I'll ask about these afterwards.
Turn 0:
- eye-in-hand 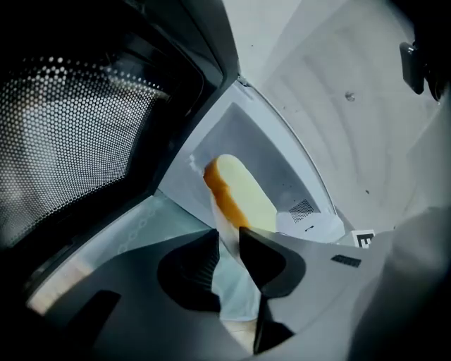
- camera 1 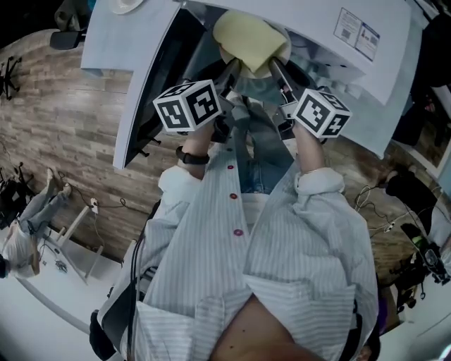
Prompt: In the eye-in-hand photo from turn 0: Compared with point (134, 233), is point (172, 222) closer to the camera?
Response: nope

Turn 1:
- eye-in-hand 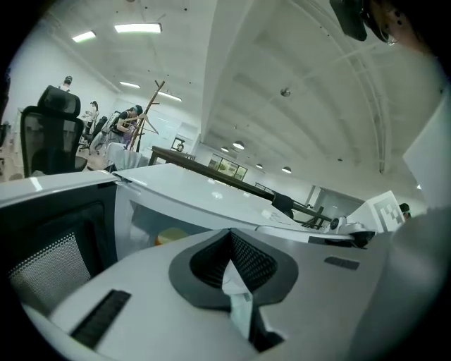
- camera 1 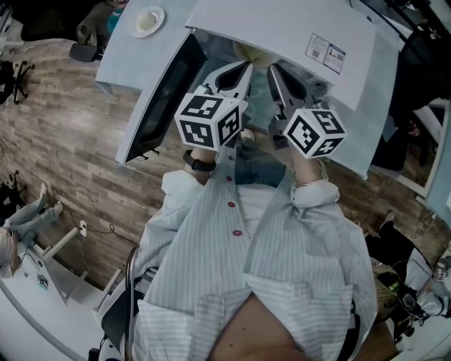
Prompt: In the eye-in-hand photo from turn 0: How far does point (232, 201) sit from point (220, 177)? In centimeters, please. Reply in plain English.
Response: 2.6 centimeters

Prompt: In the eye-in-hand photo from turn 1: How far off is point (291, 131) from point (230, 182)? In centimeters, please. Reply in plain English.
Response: Around 364.5 centimeters, point to point.

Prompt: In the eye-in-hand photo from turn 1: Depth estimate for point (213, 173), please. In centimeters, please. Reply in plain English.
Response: Somewhere near 84.6 centimeters.

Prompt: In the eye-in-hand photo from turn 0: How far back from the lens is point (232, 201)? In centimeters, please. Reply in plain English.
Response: It's roughly 10.0 centimeters from the lens.

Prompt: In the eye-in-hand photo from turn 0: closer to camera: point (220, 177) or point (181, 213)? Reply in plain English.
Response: Should be point (220, 177).

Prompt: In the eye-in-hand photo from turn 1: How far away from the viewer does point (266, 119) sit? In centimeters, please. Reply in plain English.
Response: About 322.0 centimeters.

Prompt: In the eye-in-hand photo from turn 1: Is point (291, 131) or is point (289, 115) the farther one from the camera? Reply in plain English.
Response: Point (291, 131), by depth.

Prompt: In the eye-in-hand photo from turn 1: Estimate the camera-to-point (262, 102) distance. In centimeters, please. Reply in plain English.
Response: 266.6 centimeters.

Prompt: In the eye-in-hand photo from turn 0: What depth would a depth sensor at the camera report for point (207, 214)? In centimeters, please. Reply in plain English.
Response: Close to 18.8 centimeters.

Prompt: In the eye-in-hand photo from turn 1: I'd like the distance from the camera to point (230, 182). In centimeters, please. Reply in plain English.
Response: Point (230, 182) sits about 86.3 centimeters away.

